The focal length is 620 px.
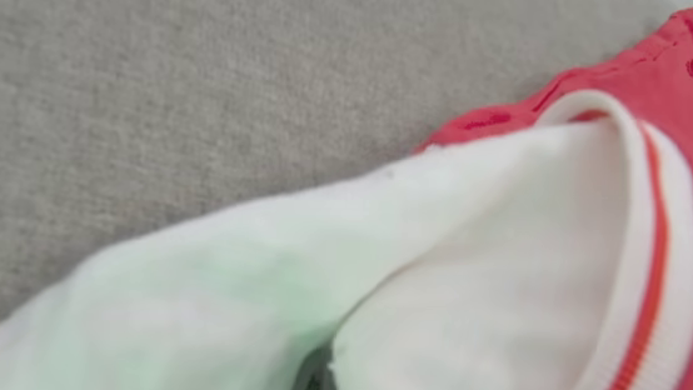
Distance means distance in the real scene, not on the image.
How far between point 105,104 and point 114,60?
0.033 feet

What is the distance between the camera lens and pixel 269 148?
12.9cm

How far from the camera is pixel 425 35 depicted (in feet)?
0.581

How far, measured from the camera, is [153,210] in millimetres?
109

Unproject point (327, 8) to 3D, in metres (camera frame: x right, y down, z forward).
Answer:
(-0.005, -0.046, 0.159)

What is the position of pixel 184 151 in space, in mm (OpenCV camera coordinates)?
(-30, -8, 118)

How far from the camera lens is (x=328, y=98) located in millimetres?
144

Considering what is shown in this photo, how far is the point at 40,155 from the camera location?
0.339ft

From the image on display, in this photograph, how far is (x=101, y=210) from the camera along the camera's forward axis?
0.104 metres

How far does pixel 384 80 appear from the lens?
0.517 ft

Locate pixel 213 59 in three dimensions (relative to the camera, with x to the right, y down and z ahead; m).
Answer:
(-0.028, -0.028, 0.132)

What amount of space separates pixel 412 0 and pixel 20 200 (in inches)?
4.78

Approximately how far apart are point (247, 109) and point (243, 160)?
12 millimetres

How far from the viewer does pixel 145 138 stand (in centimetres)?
11.5

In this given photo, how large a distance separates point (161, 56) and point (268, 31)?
2.8 centimetres

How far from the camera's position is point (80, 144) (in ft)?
0.353

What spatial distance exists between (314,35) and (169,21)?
3.5cm
